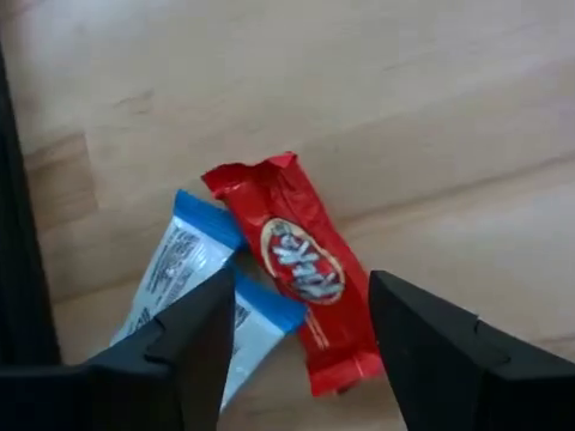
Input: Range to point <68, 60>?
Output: 16.8 cm
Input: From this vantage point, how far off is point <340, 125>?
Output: 14.4 cm
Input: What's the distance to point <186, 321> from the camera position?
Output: 7.2 cm
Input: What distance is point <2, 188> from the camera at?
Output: 15.3 cm
